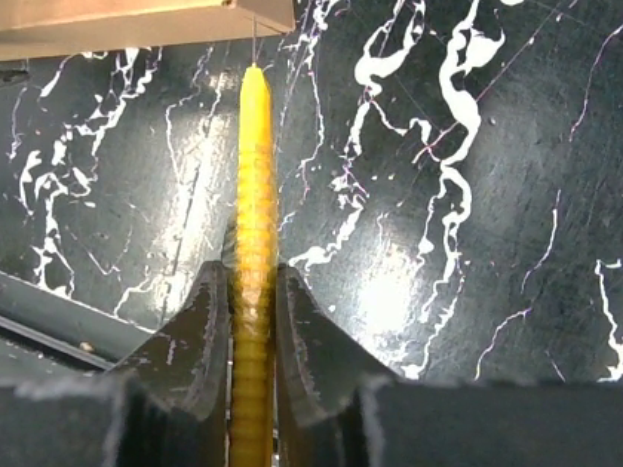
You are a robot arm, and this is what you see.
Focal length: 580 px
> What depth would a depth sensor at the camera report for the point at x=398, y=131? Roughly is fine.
~290 mm
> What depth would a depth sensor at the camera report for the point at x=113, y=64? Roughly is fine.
~309 mm
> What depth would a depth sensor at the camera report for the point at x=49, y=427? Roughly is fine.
~32 mm
